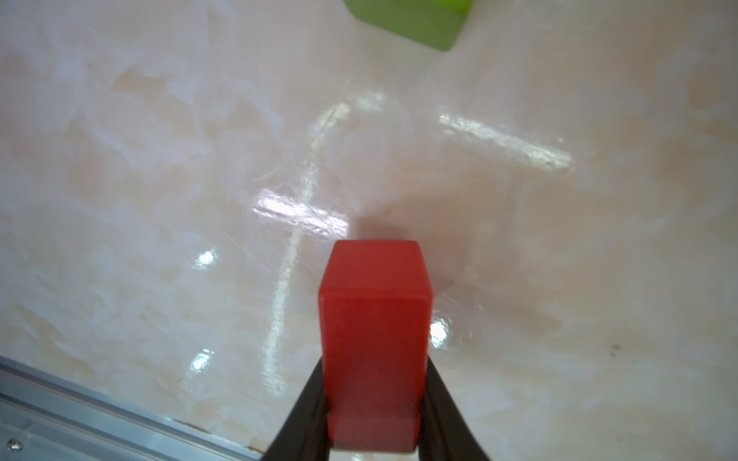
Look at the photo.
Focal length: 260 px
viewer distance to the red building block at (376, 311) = 67mm
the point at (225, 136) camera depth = 94mm
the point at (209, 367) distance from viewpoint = 134mm
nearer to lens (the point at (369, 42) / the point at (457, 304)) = the point at (369, 42)
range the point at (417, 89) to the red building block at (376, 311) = 64mm
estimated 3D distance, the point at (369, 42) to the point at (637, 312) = 130mm
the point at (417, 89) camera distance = 81mm
